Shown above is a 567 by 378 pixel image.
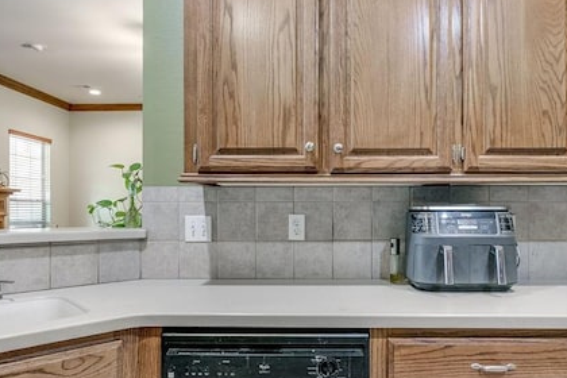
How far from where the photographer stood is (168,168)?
199cm

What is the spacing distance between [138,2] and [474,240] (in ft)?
9.97

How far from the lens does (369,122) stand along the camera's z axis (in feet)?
5.06

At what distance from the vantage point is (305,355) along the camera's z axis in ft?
4.11

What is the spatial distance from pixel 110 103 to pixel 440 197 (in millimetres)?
5607

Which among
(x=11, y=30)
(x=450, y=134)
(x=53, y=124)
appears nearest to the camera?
(x=450, y=134)

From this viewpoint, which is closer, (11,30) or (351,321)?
(351,321)

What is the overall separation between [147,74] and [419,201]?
4.30 feet

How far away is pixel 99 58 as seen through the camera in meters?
4.63

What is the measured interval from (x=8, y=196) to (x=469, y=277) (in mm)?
4899

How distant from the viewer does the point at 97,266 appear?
1.86 meters

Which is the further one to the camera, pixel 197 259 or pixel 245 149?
pixel 197 259

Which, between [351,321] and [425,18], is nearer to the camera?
[351,321]

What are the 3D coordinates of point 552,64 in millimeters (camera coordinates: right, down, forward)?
(941, -435, 1490)

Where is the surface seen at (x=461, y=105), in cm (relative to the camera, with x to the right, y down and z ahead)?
(63, -29, 152)

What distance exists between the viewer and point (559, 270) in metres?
1.80

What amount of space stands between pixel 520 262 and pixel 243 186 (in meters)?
1.24

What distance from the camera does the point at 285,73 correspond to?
5.17 feet

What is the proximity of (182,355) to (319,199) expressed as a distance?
88cm

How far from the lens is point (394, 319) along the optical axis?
124 cm

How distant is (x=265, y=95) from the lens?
5.19 ft

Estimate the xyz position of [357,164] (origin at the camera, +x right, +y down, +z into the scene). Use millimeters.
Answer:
(263, -86, 1544)

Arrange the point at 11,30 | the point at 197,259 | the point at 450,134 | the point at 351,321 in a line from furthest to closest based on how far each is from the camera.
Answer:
the point at 11,30, the point at 197,259, the point at 450,134, the point at 351,321
